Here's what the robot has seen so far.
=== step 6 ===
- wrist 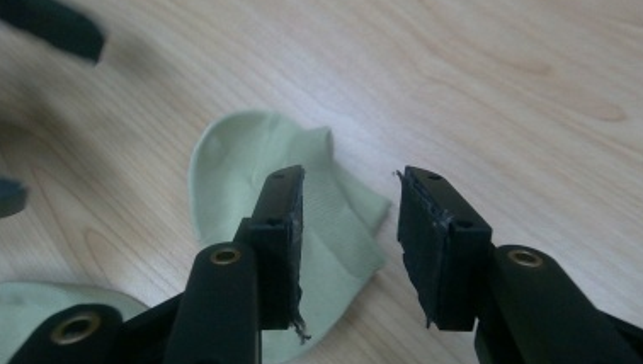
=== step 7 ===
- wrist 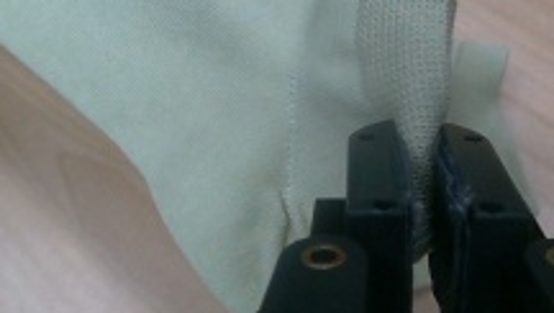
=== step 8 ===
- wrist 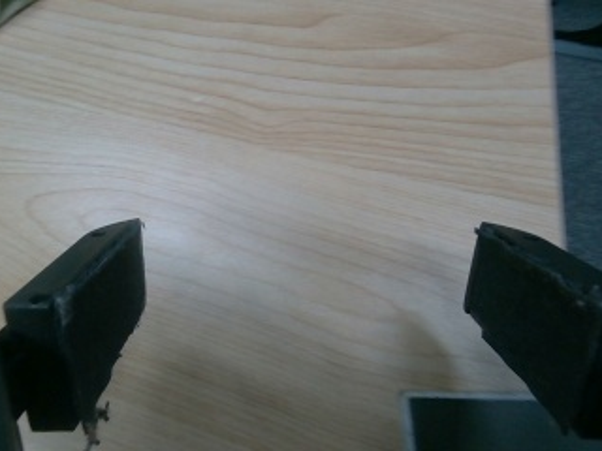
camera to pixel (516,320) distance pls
about 8.2 centimeters
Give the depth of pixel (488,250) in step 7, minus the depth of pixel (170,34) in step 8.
-10.9 centimeters
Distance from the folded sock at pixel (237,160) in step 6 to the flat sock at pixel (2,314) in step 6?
about 11.9 centimeters
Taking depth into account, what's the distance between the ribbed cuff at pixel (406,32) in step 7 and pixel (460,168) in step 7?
about 2.7 centimeters
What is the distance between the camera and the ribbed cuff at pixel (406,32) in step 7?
about 9.4 centimeters
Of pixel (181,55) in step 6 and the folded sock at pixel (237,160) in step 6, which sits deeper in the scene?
pixel (181,55) in step 6
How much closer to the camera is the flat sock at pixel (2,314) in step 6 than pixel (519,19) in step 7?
6.3 centimeters
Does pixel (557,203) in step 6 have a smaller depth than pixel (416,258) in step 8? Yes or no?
no
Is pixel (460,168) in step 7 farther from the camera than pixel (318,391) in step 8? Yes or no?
no
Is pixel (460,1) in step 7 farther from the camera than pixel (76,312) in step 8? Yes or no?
yes
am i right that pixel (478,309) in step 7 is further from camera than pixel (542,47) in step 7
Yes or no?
no
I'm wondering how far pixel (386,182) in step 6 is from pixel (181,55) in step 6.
about 13.9 centimeters
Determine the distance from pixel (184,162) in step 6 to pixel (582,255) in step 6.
about 19.2 centimeters
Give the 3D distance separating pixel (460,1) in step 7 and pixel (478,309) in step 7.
about 18.1 centimeters
